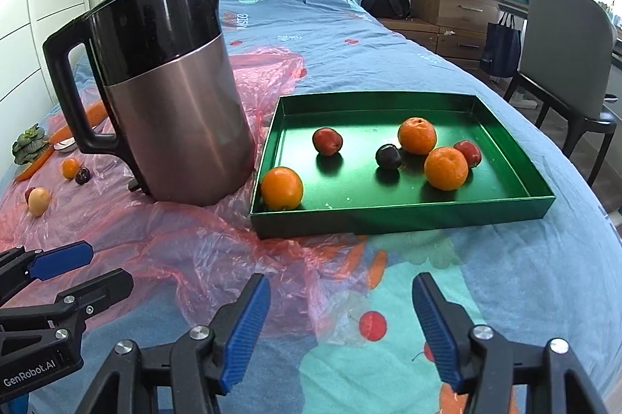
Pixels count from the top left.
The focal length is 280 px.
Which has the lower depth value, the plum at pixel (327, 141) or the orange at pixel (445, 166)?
The orange.
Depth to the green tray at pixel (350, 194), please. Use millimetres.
273 millimetres.
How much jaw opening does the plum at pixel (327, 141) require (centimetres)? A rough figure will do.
3 centimetres.
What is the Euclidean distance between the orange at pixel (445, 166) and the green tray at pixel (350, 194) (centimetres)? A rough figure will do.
10 centimetres.
